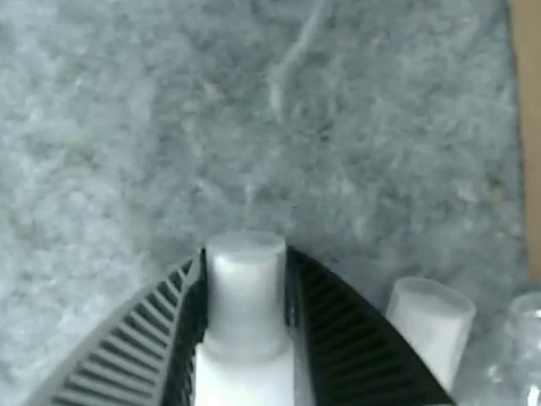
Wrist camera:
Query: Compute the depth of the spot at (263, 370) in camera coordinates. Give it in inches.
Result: ~4.6 inches
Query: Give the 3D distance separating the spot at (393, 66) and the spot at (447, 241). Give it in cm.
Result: ~4.1 centimetres
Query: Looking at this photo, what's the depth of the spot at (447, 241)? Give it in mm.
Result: ~116 millimetres
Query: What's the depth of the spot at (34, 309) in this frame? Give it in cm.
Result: ~12.5 centimetres
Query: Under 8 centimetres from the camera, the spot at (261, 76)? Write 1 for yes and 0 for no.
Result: 0
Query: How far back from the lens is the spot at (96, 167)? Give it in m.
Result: ~0.117 metres
